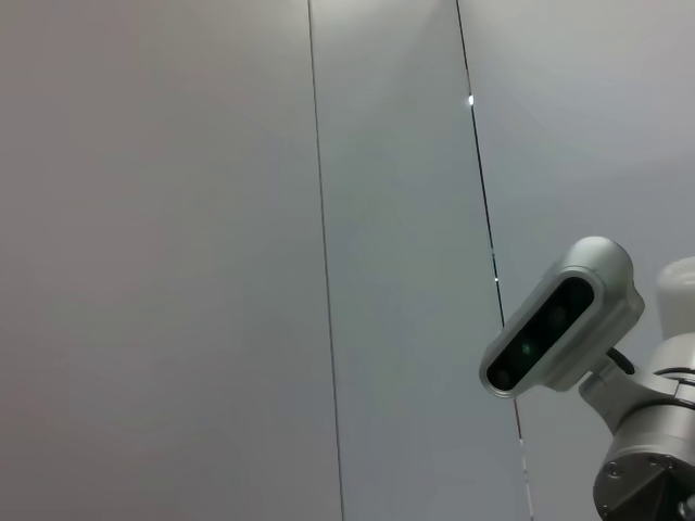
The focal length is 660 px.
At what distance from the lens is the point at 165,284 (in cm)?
55.6

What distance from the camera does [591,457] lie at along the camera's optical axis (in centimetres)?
88.5

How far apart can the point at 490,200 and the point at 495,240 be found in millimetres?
65

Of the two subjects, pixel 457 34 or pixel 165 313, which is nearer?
pixel 165 313

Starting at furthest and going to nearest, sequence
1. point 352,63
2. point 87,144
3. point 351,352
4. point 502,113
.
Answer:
1. point 502,113
2. point 352,63
3. point 351,352
4. point 87,144

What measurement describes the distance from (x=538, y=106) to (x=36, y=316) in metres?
0.789

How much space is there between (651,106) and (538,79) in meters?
0.168

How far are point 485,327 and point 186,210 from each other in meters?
0.512

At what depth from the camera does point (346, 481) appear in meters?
0.664

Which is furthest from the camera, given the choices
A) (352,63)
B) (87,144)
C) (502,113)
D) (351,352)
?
(502,113)

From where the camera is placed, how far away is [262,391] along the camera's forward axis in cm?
60.7

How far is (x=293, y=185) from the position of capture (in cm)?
71.7

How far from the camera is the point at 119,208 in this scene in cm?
54.1

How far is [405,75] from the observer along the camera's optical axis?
0.955m

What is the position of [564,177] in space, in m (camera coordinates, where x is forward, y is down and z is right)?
(0.969, -0.125, 0.326)

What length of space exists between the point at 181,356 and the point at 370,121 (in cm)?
44.4

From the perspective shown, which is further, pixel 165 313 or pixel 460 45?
pixel 460 45

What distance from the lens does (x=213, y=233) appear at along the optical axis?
24.06 inches

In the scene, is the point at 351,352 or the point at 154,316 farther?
the point at 351,352

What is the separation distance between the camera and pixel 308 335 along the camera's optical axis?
0.673 metres

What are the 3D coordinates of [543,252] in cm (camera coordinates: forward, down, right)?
(96.8, -1.6, 29.6)

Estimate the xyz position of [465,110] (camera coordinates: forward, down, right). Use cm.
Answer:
(105.4, -24.4, 19.8)

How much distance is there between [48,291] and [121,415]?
0.106 meters
